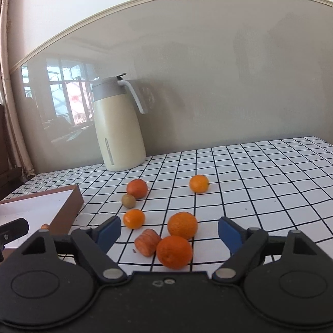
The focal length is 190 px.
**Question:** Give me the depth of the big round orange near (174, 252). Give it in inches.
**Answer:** around 7.3 inches

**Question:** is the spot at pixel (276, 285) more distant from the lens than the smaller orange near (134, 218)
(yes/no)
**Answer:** no

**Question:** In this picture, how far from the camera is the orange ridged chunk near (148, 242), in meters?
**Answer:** around 0.219 meters

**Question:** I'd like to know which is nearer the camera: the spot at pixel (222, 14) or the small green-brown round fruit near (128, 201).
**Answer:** the small green-brown round fruit near (128, 201)

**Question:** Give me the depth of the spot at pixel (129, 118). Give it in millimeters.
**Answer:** around 520 millimeters

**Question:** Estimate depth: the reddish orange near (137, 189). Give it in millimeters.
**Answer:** around 360 millimeters

